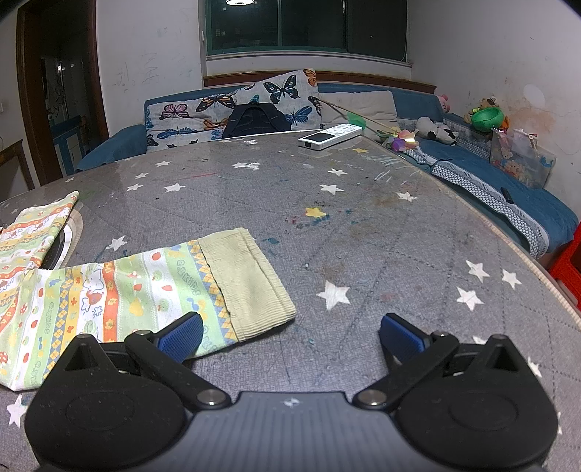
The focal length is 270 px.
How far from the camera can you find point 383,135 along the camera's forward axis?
1691 mm

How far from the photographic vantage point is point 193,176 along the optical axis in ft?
1.208

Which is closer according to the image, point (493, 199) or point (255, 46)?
point (493, 199)

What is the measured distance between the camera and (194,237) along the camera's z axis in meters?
0.244

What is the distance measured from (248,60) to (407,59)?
5.986 feet

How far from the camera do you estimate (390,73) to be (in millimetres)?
2451

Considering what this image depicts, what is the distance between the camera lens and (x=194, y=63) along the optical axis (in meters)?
1.624

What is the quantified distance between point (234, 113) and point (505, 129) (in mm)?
1897

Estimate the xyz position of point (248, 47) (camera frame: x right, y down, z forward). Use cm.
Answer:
(-41.1, -186.8, 220.4)

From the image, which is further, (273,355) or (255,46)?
(255,46)

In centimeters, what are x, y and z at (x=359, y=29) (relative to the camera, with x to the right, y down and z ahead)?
(72.6, -223.9, 224.9)

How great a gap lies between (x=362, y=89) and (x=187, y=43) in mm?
1368

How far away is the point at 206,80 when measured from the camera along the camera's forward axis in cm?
177.5

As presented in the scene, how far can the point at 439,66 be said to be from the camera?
202.8cm

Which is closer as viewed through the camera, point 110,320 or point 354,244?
point 110,320

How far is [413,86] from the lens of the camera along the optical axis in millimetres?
2232

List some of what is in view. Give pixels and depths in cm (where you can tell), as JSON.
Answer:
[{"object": "red crate", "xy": [573, 261]}, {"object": "ribbed cuff", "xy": [251, 279], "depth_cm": 18.9}, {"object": "white remote", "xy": [330, 136], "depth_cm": 48.6}, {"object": "dark bag", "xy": [254, 119], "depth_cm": 150.6}]

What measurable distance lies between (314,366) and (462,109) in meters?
2.656
